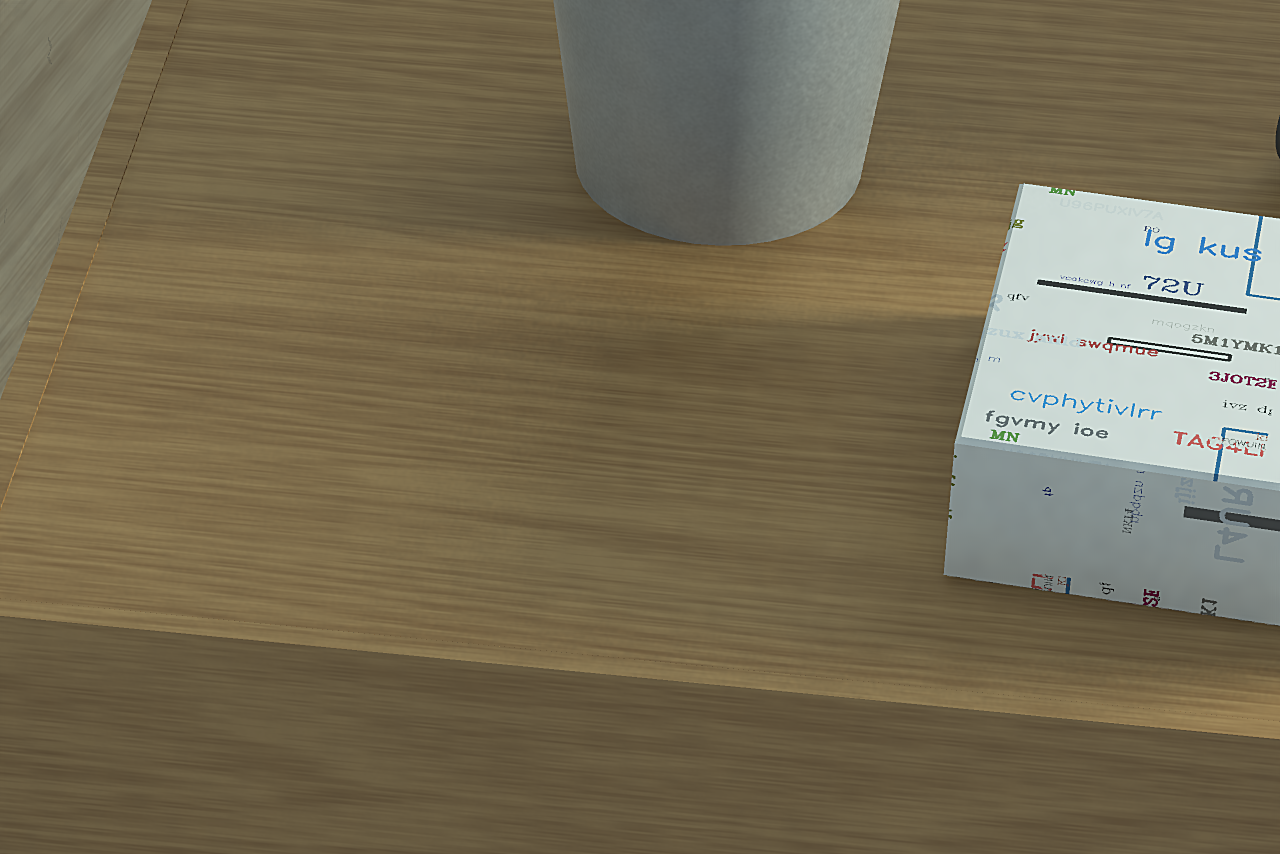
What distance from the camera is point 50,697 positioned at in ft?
2.251

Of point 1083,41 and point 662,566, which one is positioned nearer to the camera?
point 662,566

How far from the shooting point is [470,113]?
2.579 feet

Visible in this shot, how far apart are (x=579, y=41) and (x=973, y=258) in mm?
76

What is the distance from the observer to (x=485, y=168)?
0.773m

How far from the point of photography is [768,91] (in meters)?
0.733

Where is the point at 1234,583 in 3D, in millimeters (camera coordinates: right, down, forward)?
(90, 24, 678)

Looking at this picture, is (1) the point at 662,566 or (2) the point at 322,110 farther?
(2) the point at 322,110

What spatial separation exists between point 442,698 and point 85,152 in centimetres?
85.9

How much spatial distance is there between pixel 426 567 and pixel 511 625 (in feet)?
0.062

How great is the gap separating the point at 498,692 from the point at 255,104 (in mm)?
155

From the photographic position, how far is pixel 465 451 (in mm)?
711

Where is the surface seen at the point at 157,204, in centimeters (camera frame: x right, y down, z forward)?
(-8.2, -3.8, 76.2)

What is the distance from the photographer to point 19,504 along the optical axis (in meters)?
0.698

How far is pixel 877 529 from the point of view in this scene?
698 millimetres

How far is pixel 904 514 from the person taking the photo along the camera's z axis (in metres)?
0.701

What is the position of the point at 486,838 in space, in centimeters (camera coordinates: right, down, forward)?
(-2.4, 6.4, 69.3)

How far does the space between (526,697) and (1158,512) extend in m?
0.099

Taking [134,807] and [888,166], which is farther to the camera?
[888,166]

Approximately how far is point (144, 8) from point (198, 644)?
88.1cm

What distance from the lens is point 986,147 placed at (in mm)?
781
